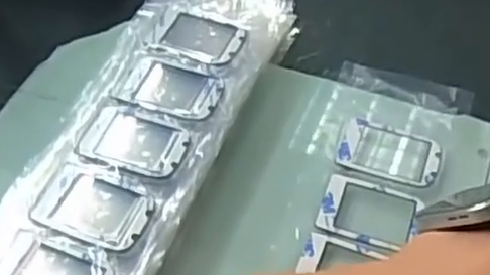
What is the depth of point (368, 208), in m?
0.35
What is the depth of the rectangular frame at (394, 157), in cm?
37.2
